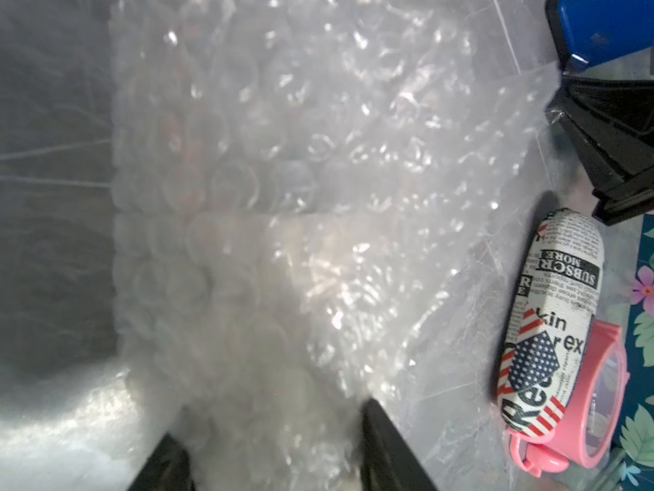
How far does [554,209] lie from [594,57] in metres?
0.104

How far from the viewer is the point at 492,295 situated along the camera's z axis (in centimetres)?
24.8

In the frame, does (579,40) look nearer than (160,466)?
No

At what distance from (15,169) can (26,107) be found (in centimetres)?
1.6

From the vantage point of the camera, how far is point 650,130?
230mm

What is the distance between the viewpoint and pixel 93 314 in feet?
0.317

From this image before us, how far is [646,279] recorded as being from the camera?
1.769ft

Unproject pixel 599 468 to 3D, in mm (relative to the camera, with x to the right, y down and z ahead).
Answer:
(347, 267, 497)

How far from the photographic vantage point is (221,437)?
7.9 centimetres

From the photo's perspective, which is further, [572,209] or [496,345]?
[572,209]

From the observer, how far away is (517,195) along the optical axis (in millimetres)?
250

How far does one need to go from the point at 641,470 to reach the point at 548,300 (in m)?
0.515

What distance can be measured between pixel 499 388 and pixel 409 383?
4.12 inches

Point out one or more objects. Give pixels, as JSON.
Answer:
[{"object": "vase", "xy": [290, 288]}]

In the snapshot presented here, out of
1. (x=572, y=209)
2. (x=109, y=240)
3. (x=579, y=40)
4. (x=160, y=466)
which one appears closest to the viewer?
(x=160, y=466)

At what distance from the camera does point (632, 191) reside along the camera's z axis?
26.4 cm

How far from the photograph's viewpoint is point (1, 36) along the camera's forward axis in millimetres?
73

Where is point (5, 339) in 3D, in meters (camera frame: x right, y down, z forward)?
(-0.089, 0.024, 0.084)
